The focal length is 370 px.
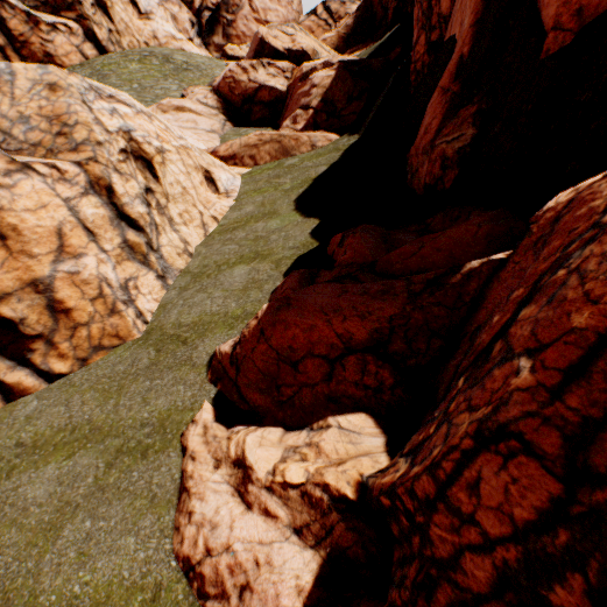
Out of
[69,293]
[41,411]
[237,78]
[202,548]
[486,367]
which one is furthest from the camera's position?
[237,78]

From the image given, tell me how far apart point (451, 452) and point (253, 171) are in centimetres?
1891

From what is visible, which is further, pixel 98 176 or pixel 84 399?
pixel 98 176

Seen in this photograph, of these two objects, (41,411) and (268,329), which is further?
(41,411)

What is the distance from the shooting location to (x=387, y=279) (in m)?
8.41

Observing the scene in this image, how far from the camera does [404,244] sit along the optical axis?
9.15 m

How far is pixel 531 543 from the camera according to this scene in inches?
102

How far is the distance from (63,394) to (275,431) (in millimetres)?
5943

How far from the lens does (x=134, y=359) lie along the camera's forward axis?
9.63m

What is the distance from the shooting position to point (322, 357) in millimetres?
7092

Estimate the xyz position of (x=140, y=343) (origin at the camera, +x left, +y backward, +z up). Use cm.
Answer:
(439, -1012, -107)

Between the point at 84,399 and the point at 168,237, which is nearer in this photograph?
the point at 84,399

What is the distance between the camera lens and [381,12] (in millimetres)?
44536

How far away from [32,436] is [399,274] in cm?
889

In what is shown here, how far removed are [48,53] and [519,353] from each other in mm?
55532

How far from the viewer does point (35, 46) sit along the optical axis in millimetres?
40245

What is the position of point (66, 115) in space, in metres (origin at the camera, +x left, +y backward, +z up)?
(7.15, -11.40, 5.68)

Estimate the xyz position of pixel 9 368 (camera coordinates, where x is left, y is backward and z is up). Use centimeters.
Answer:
(729, -937, -162)

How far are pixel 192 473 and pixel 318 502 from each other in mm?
2487

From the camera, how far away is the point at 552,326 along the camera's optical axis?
3086mm

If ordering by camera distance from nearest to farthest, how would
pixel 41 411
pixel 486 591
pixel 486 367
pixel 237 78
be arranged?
pixel 486 591 → pixel 486 367 → pixel 41 411 → pixel 237 78

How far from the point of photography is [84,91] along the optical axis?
12130 millimetres

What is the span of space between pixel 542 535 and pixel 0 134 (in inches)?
583
